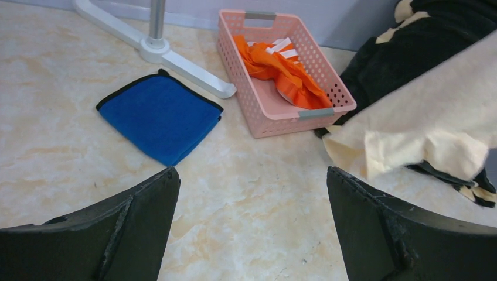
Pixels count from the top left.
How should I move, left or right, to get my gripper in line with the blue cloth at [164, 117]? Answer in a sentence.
That's left.
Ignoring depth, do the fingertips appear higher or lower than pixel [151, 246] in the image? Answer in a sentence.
In the image, the fingertips appear higher than pixel [151, 246].
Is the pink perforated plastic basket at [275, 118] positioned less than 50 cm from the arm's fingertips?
yes
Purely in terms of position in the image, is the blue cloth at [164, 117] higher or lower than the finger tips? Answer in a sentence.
In the image, the blue cloth at [164, 117] appears higher than the finger tips.
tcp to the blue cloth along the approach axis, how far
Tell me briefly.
Around 22.8 cm forward.
